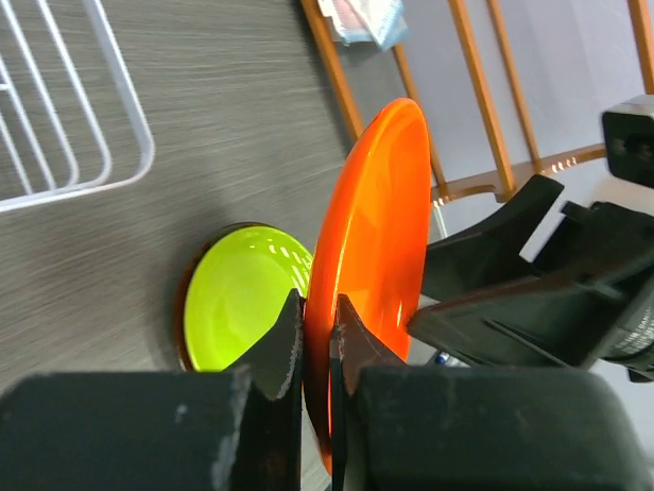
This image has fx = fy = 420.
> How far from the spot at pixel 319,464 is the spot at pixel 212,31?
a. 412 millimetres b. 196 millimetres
a
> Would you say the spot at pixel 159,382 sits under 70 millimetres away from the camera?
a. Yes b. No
a
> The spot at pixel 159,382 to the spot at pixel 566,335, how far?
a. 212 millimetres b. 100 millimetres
a
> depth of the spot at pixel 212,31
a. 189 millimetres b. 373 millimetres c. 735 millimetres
b
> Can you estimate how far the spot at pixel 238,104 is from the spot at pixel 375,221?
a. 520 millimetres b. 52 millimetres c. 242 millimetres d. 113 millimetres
c
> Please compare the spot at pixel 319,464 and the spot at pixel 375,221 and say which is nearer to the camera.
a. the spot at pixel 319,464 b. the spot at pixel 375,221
b
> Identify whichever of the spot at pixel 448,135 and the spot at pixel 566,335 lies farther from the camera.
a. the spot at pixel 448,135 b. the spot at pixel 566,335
a
